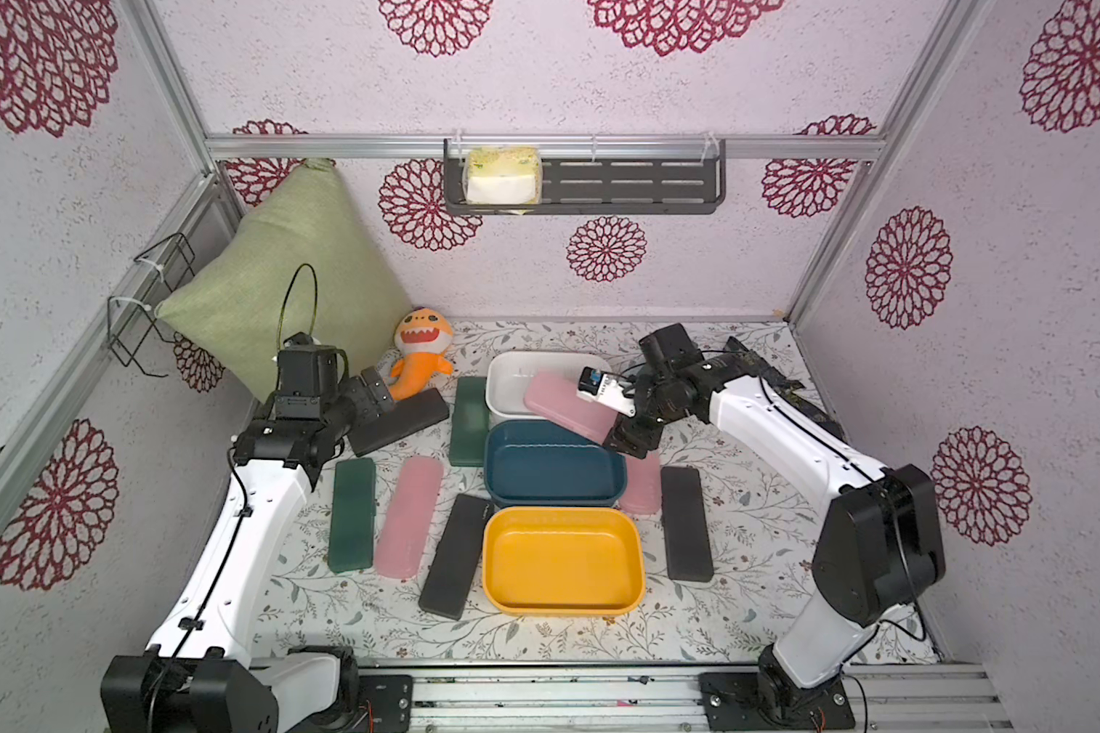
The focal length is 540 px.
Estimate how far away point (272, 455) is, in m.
0.53
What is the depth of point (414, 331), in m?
1.10
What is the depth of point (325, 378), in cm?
61.1
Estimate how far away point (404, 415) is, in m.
1.07
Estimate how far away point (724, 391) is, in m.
0.61
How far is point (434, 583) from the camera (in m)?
0.85
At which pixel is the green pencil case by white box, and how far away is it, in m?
(471, 420), 1.055 m
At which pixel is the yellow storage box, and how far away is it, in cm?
(590, 559), 87.8 cm
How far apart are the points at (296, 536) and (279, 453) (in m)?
0.45
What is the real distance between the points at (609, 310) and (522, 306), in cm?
20.6
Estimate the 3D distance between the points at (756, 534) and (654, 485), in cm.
18.4
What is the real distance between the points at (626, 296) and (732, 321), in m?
0.25
